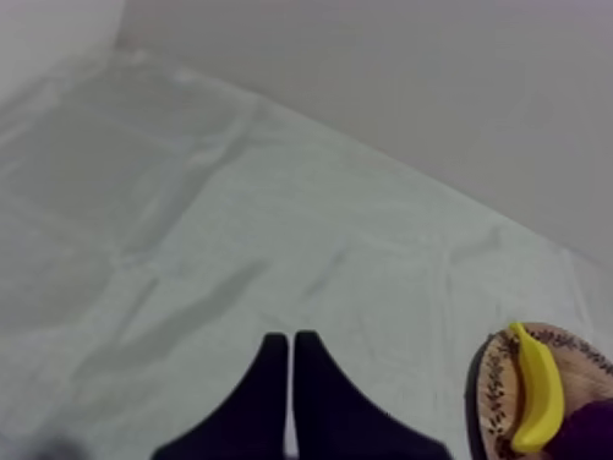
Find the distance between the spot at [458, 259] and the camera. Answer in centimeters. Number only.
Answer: 54.7
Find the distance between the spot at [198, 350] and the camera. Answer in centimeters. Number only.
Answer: 33.1
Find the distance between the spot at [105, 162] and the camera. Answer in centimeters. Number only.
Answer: 45.8
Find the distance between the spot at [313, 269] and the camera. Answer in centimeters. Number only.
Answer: 44.2
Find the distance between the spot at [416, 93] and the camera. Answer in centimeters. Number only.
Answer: 63.0
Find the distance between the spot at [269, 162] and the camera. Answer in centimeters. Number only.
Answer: 55.2
